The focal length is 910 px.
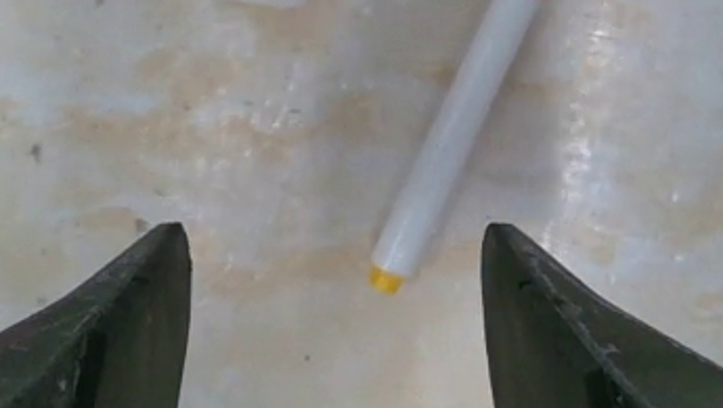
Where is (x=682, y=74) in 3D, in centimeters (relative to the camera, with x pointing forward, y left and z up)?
(18.9, -6.8, 2.8)

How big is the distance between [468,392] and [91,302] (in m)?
0.129

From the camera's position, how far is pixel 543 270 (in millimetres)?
119

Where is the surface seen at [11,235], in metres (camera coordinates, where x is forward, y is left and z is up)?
(0.216, 0.083, -0.007)

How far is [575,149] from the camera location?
197 mm

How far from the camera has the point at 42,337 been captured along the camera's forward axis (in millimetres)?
96

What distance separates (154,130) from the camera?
8.06 inches

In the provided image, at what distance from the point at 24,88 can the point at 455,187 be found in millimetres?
100

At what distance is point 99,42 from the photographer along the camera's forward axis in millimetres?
200

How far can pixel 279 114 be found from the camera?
0.658ft

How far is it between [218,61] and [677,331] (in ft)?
0.391

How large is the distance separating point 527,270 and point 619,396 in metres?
0.037

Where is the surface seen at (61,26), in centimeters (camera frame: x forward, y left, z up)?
(19.9, 6.7, 4.0)

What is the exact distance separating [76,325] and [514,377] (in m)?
0.057

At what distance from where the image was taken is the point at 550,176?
0.653 feet

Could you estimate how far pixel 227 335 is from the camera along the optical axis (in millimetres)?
219

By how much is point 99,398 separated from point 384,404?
0.438ft

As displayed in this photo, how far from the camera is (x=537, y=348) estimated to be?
4.26 inches
